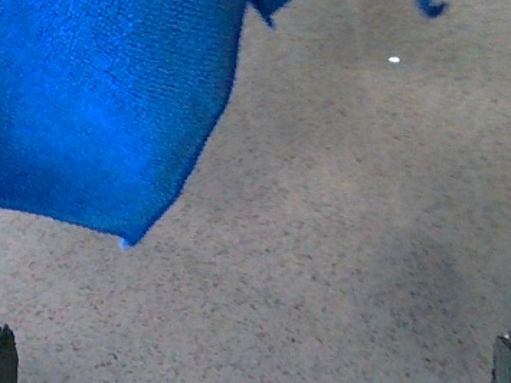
1. Would you say the blue towel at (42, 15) is left or right of the gripper?
Left
2. would 10 cm of forward travel leave the gripper short of the blue towel
Yes
